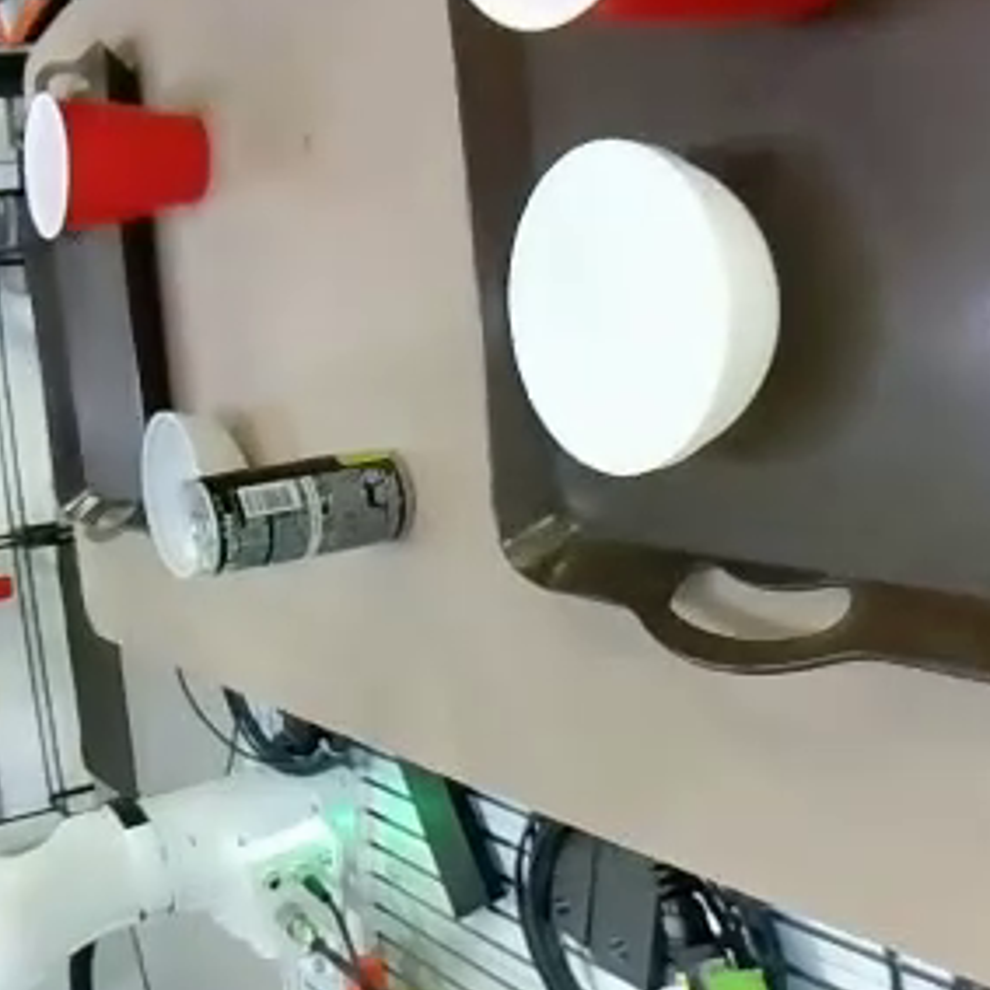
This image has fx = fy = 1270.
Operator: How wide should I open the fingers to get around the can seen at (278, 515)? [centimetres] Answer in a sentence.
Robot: The width of the can seen at (278, 515) is 5.0 centimetres.
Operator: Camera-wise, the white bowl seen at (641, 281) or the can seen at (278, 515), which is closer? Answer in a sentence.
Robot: When the white bowl seen at (641, 281) and the can seen at (278, 515) are compared by distance to the camera, the closer is the white bowl.
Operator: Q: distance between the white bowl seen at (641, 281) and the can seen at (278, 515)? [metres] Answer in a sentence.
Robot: The actual distance between the white bowl seen at (641, 281) and the can seen at (278, 515) is close to 0.272 metres.
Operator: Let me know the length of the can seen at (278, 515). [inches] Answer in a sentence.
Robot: The maximum extent of the can seen at (278, 515) is roughly 4.5 inches.
